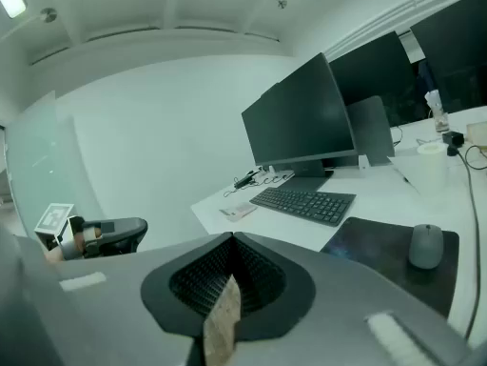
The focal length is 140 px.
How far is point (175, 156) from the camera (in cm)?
159.1
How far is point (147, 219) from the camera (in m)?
1.361
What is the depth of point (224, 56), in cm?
209.3
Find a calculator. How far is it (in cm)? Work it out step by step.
Position in the image: (241, 208)
Edge pixels: (224, 216), (256, 207)
Span in pixels = sqrt((256 - 224)^2 + (216 - 207)^2) = 33 px
Real span ≈ 14.3 cm
Depth = focal length * real span / span in pixels = 140 * 14.3 / 33 = 60.7 cm
